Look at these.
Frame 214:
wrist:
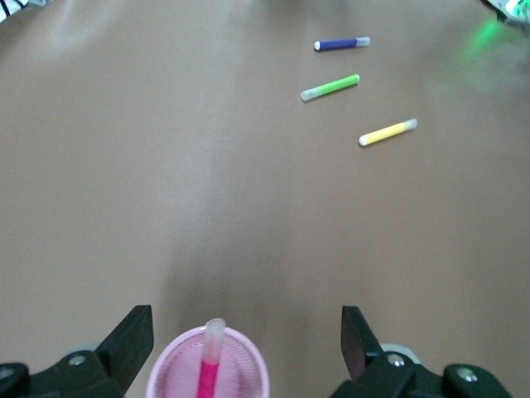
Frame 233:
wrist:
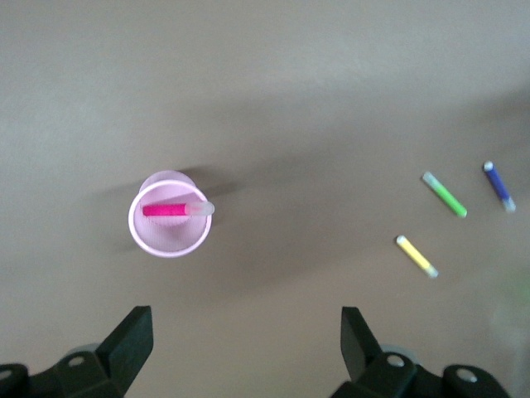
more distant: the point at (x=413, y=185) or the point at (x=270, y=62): The point at (x=413, y=185)
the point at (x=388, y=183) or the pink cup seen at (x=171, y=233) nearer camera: The pink cup seen at (x=171, y=233)
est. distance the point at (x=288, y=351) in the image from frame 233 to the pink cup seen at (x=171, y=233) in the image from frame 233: 32.2 cm
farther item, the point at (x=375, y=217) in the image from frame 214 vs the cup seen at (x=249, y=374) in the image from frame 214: The point at (x=375, y=217) in the image from frame 214
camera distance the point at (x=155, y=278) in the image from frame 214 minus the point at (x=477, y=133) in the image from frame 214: -24.9 cm
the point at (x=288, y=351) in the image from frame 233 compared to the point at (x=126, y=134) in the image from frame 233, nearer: The point at (x=126, y=134) in the image from frame 233
